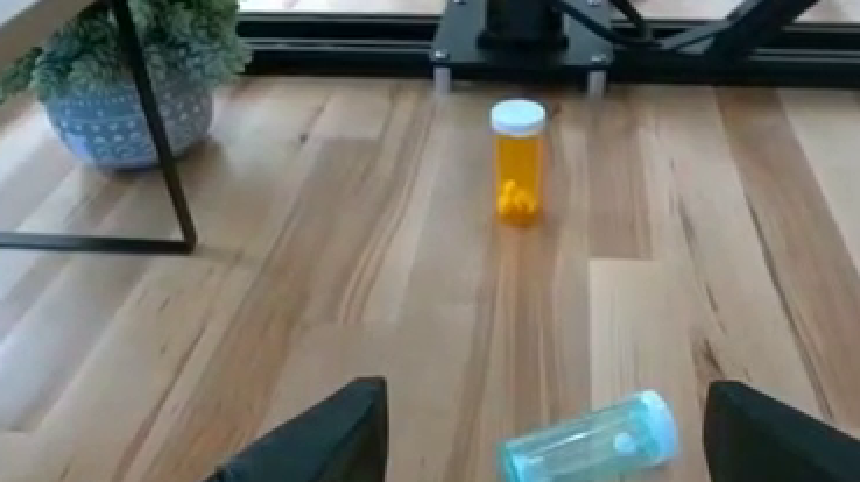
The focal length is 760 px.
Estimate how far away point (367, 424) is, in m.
0.088
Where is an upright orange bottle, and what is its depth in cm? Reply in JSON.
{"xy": [518, 161], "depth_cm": 38.6}
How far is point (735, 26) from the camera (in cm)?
51.3
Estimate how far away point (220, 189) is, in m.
0.439
